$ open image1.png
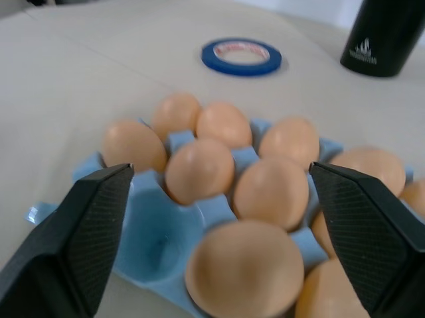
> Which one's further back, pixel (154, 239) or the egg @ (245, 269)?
pixel (154, 239)
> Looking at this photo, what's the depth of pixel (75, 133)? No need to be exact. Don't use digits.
two hundred forty-seven millimetres
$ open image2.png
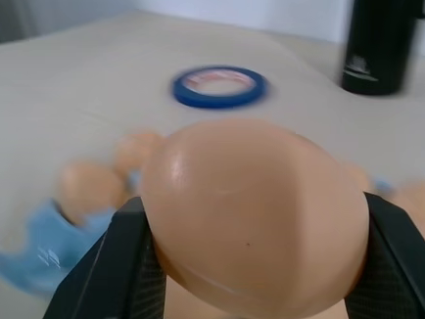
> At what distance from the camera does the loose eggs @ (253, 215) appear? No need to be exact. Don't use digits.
sixty-nine millimetres
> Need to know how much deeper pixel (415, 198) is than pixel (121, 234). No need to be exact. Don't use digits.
one hundred forty-four millimetres
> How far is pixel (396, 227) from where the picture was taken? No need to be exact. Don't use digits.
seventy-one millimetres
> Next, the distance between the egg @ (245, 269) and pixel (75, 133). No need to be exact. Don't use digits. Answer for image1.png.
two hundred nine millimetres
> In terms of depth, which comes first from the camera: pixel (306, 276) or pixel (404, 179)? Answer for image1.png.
pixel (306, 276)
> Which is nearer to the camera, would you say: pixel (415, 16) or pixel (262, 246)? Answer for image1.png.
pixel (262, 246)
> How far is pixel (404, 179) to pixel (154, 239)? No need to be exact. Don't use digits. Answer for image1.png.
one hundred sixty-one millimetres
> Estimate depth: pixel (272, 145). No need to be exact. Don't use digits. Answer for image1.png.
one hundred eighty-five millimetres
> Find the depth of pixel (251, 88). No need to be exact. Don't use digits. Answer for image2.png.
four hundred seventy-six millimetres
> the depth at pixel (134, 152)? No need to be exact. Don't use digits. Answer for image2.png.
two hundred eighty-six millimetres
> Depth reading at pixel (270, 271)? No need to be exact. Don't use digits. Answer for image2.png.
sixty-five millimetres
